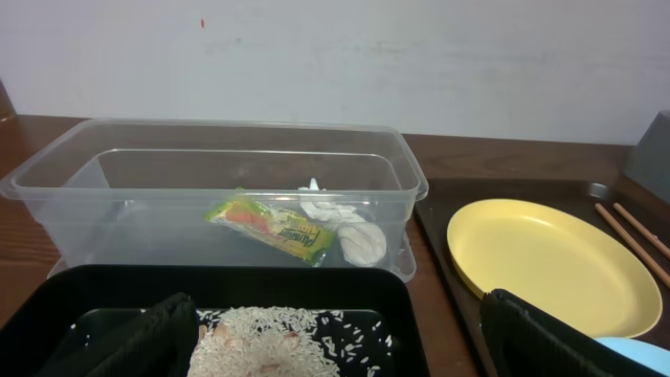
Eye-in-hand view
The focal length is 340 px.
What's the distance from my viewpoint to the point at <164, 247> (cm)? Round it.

It's 28 cm away.

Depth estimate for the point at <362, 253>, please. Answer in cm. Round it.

30 cm from the camera.

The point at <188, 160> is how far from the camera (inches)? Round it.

Estimated at 14 in.

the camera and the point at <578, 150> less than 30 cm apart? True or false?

False

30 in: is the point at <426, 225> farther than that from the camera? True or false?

False

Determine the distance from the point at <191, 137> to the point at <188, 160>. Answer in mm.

About 27 mm.

